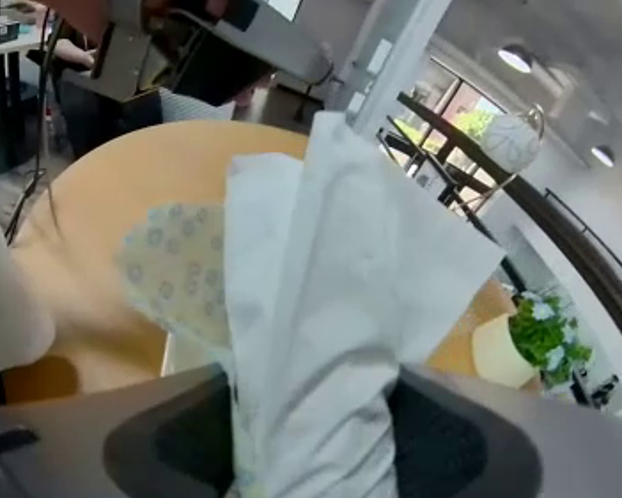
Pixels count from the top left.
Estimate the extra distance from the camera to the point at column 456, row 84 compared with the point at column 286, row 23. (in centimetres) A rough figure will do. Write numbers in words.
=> Three hundred fifty-eight centimetres
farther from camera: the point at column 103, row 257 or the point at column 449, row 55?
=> The point at column 449, row 55
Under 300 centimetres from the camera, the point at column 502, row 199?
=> No
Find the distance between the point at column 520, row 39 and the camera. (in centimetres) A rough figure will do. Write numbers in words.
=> Two hundred sixty-nine centimetres
